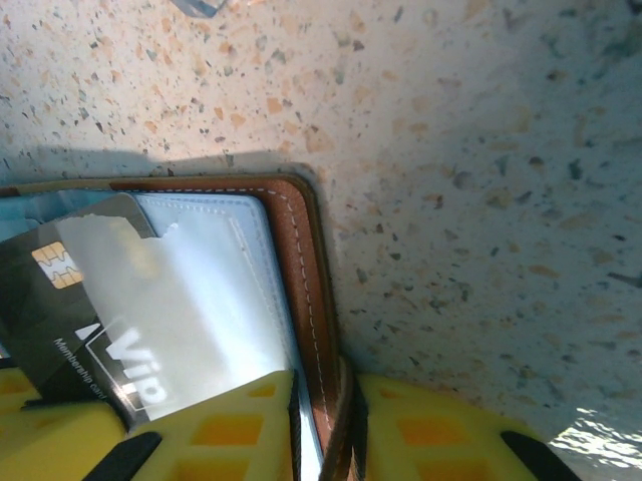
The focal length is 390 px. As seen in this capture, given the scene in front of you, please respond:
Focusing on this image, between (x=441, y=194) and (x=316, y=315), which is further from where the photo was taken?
(x=316, y=315)

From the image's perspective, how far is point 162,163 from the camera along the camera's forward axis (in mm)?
91

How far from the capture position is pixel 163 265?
0.311ft

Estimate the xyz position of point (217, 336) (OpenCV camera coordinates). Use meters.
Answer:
(-0.026, 0.023, 0.097)

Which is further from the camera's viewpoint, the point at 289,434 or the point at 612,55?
the point at 289,434

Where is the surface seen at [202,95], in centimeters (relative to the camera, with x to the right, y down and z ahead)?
(-2.4, -2.9, 7.7)

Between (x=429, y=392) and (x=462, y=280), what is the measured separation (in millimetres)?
26

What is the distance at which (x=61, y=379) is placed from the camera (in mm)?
110

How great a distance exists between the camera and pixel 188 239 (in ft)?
0.289

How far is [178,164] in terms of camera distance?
0.291 ft

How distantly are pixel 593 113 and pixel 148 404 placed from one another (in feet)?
0.412

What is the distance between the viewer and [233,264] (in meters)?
0.085

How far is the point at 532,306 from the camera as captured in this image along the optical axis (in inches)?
2.46

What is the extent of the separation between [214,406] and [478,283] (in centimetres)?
5.2

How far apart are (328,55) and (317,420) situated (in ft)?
0.267

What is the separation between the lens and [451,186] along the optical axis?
0.199 feet

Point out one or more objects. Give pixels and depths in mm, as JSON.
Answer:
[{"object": "pale pocket", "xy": [215, 291], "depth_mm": 91}, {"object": "dark VIP card", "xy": [70, 302], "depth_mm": 103}]
